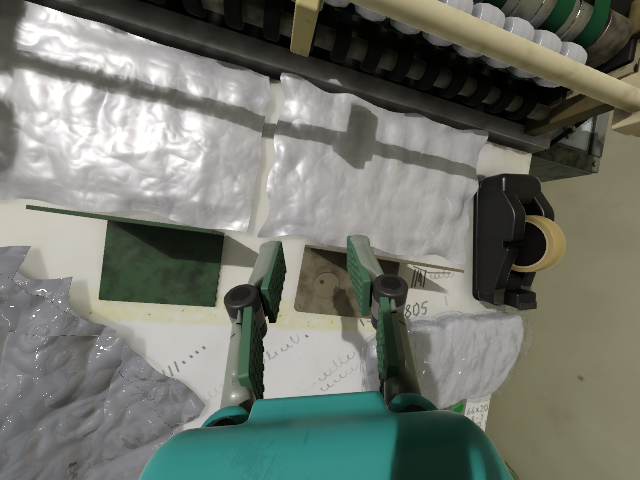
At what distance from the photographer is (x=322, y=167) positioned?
26.4 centimetres

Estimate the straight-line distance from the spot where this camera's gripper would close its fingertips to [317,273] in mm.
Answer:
146

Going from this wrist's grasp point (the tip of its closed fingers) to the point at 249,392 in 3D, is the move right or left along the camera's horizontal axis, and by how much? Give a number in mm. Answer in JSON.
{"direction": "left", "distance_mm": 20}

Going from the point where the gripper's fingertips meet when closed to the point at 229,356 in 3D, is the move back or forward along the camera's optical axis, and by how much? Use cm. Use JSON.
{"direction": "back", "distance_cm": 5.2}

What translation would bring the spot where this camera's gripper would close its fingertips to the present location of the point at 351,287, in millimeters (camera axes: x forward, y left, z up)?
(155, -43, -45)

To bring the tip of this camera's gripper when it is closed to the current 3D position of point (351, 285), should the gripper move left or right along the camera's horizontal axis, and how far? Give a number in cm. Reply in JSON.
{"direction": "right", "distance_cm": 4.3}

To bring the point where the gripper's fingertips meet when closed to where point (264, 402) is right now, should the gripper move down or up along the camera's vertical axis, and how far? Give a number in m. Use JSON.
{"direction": "down", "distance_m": 0.023}

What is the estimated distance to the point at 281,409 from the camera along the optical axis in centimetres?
5.3

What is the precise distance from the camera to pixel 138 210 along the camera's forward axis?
232 mm

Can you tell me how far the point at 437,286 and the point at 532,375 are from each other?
1025 mm

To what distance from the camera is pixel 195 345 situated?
25.6cm

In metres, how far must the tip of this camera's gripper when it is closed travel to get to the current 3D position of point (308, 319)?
0.170

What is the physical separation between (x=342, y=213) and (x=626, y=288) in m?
1.043

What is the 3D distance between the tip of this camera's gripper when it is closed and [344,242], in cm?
14.4

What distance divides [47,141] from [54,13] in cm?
11.4

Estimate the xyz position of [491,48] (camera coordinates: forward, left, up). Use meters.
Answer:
(0.163, -0.124, 0.138)

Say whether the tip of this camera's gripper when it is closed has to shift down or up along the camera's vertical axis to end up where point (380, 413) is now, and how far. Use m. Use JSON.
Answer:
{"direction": "down", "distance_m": 0.023}

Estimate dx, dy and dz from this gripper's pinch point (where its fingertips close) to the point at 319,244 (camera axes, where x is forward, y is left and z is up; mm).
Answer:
(145, -2, 10)

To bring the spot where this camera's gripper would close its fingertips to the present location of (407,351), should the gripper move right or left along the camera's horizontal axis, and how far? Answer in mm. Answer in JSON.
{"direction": "right", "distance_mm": 33}

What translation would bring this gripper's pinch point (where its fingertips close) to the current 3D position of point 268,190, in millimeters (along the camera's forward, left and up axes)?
(119, 56, 72)
